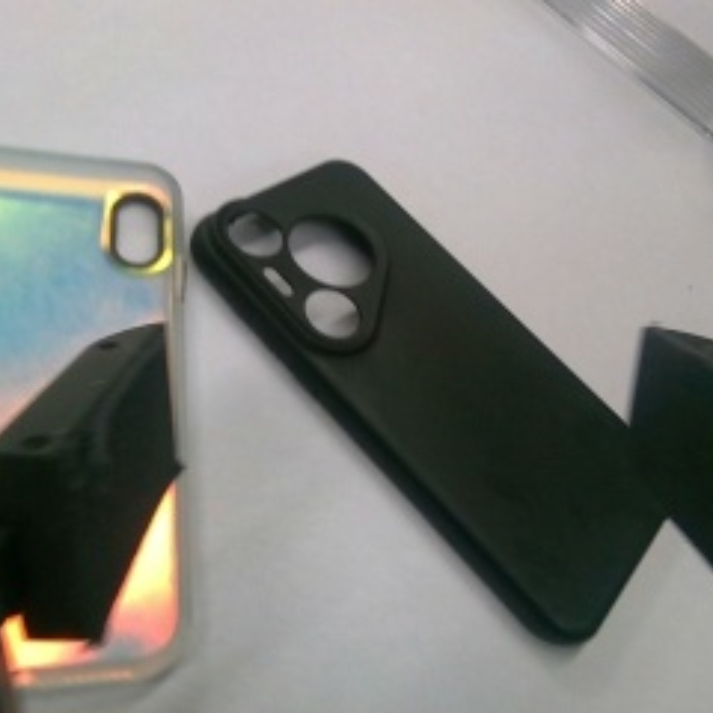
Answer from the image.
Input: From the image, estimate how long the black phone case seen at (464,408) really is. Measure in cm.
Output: around 16.1 centimeters
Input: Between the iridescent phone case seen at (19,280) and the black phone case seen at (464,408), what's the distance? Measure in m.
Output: Close to 0.134 meters.
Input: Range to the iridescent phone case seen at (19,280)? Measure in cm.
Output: Looks like 18.1 centimeters.
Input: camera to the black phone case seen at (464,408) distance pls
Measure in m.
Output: Close to 0.194 meters.
